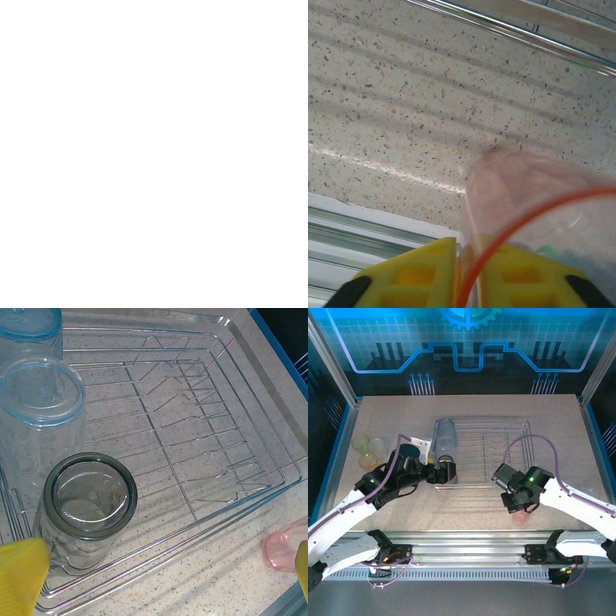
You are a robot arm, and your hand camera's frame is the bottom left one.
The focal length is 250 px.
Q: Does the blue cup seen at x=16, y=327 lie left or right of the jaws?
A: left
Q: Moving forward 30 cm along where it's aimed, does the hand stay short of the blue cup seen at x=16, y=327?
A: no
